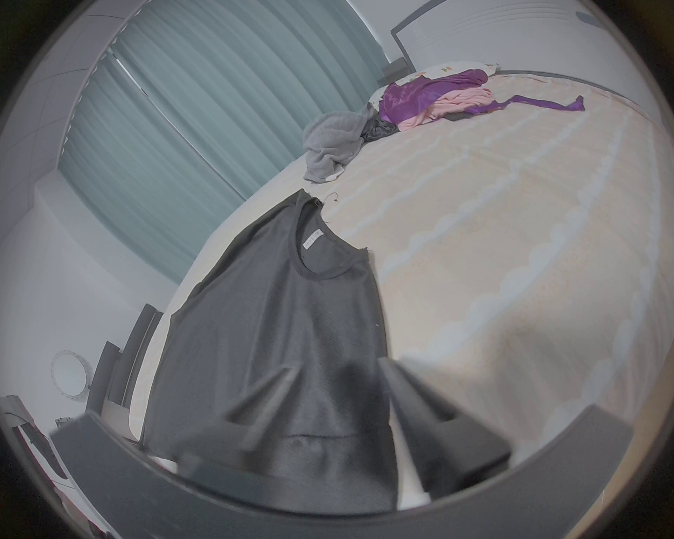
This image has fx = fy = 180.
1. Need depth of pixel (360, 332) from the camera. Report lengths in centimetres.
12.2 cm, roughly.
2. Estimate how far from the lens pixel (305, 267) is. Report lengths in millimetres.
That's 213 mm.
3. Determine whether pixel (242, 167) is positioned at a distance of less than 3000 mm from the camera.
Yep.
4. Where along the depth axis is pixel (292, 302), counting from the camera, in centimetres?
Somewhere near 18.3 cm.
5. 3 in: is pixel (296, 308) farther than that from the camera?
Yep.
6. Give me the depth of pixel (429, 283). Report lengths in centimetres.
12.0 cm or so.
